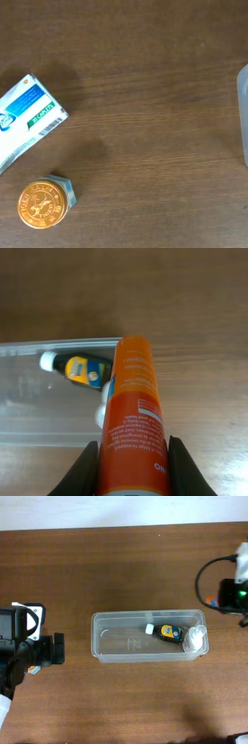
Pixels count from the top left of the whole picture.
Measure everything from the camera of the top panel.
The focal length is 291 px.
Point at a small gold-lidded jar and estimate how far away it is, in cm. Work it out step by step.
Location: (43, 203)
Edges: (37, 180), (55, 225)
Size in pixels = √((55 − 37)² + (225 − 180)²) = 48 px
Actual size ≈ 3.9 cm
Depth = focal length × actual size / size in pixels = 291 × 3.9 / 48 = 23.6 cm
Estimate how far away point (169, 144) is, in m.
0.295
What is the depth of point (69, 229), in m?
0.284
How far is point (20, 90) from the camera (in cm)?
26.0
